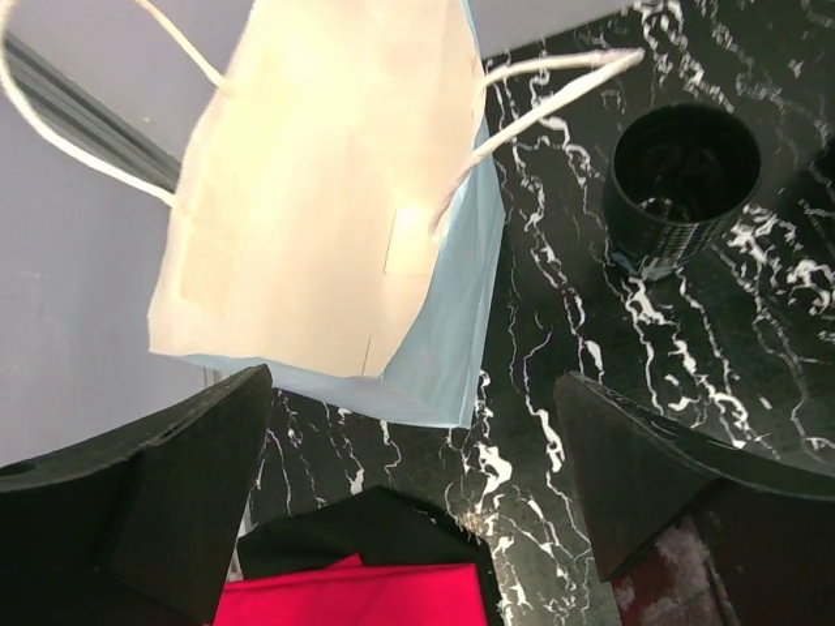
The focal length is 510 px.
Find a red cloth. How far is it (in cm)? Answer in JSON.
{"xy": [343, 594], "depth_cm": 39.8}
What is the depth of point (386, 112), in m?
0.36
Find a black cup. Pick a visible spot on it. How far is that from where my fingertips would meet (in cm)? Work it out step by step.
Where the fingertips would meet: at (412, 383), depth ≈ 14.9 cm
Black cup: at (683, 179), depth ≈ 38.2 cm
Ahead = object depth - fingertip depth = 38.2 - 14.9 = 23.3 cm
Right of the fingertips ≈ 20.2 cm
Down from the fingertips ≈ -12.4 cm
Straight-line distance = √(ahead² + right² + down²) = √(23.3² + 20.2² + (-12.4)²) = 33.2 cm
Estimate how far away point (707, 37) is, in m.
0.49
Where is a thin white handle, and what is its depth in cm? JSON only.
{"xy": [76, 150], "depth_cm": 22.6}
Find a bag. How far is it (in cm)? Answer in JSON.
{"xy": [320, 261], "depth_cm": 39.3}
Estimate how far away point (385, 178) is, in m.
0.46
